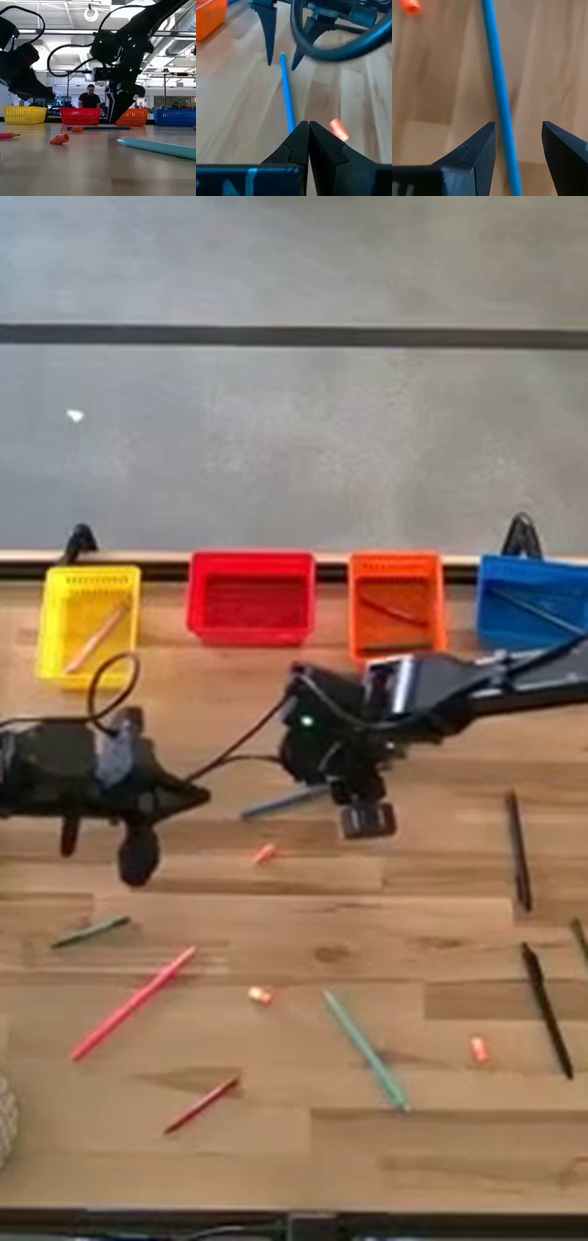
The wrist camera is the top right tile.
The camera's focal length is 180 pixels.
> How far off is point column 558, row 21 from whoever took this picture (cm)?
About 12.2 centimetres.
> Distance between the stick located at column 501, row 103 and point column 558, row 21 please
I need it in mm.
72 millimetres
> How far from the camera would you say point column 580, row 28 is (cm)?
12.3 centimetres or so.
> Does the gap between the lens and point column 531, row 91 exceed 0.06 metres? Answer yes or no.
yes
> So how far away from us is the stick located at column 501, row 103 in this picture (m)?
Roughly 0.121 metres from the viewpoint.
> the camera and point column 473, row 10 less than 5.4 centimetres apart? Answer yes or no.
no
